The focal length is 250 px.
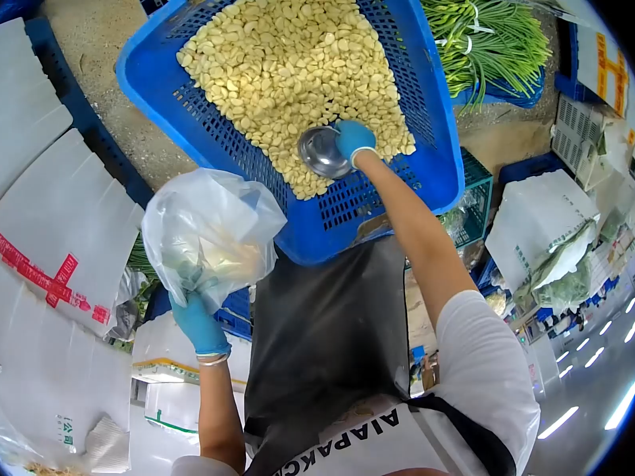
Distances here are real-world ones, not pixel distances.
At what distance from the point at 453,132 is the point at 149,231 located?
500 millimetres

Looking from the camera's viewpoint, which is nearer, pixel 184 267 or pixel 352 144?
pixel 184 267

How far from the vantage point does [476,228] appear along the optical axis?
3.399 feet

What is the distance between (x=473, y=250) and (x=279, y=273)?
1.524 metres

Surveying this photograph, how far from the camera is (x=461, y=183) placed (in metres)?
0.438

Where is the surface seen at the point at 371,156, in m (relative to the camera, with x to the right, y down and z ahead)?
(0.106, -0.156, 0.448)

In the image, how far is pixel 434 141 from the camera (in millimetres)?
455

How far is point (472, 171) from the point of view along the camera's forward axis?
2.639 ft

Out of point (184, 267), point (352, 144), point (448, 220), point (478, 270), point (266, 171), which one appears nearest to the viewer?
point (184, 267)

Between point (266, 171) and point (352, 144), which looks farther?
point (266, 171)

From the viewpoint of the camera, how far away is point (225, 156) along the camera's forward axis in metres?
0.411

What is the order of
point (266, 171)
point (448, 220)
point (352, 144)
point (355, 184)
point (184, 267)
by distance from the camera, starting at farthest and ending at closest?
point (448, 220), point (355, 184), point (266, 171), point (352, 144), point (184, 267)

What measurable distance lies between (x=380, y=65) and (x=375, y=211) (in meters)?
0.340

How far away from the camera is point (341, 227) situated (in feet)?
1.958

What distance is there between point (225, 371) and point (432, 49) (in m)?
0.596

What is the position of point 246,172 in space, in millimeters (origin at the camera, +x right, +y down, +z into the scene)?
(-140, -131, 460)

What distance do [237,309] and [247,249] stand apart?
92.2 centimetres

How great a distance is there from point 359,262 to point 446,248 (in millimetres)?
214

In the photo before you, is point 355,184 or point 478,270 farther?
point 478,270

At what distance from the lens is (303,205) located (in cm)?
67.5

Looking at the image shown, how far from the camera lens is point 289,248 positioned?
0.534m

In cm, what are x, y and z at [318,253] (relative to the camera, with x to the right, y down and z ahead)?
(0.3, 3.5, 56.2)

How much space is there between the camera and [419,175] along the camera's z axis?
55.8cm
